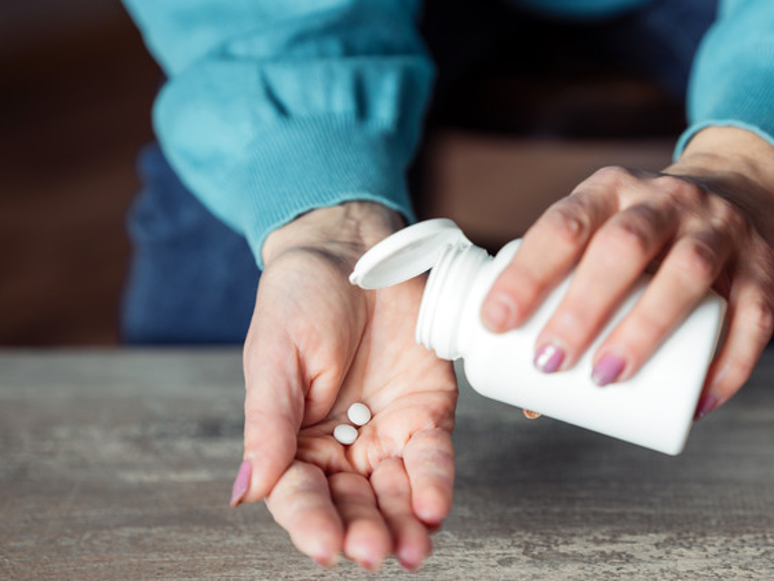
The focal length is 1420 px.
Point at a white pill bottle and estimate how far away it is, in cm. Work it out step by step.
Position in the image: (513, 351)
Endpoints: (361, 258), (694, 409)
Size in the image = √((694 − 361)² + (409 − 258)²) = 366 px
Real size ≈ 11.0 cm
Depth = focal length × real size ÷ size in the image = 1420 × 11.0 ÷ 366 = 42.7 cm
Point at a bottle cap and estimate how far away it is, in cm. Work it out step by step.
Position in the image: (406, 254)
Endpoints: (351, 282), (457, 226)
Size in the image = √((457 − 351)² + (282 − 226)²) = 120 px
Real size ≈ 3.8 cm
Depth = focal length × real size ÷ size in the image = 1420 × 3.8 ÷ 120 = 45.0 cm
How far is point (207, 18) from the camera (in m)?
0.605
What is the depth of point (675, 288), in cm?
41.3
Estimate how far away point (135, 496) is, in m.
0.523
